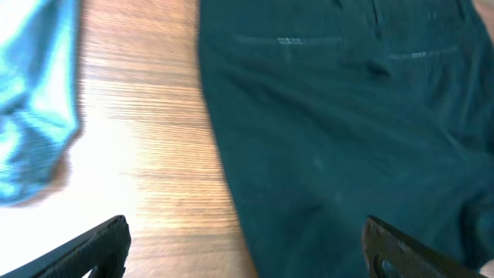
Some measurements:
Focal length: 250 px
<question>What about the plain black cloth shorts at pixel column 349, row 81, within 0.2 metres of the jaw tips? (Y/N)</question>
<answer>N.</answer>
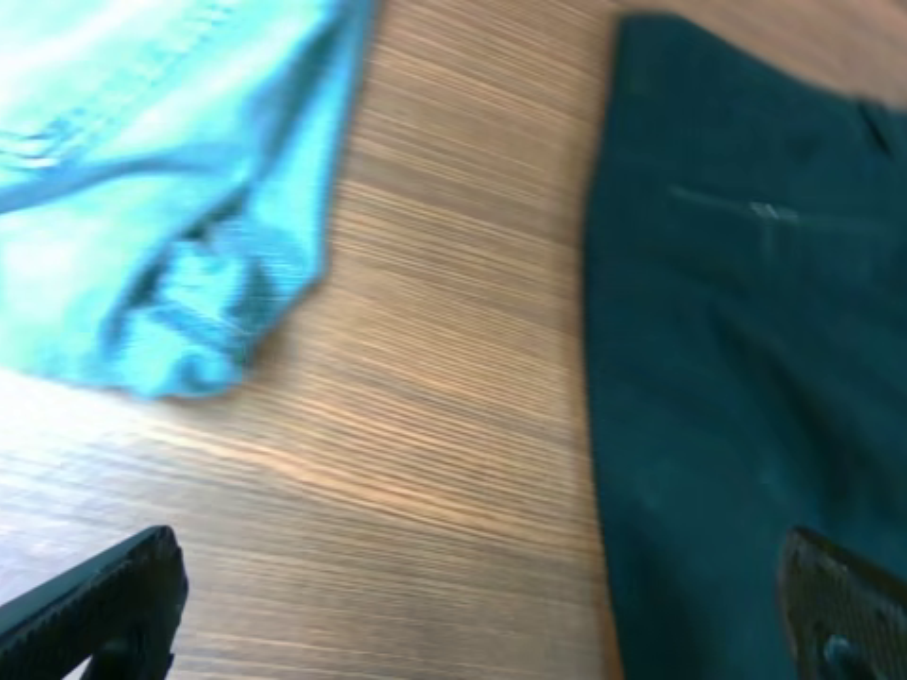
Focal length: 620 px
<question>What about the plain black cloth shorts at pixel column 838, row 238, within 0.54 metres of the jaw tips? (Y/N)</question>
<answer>Y.</answer>
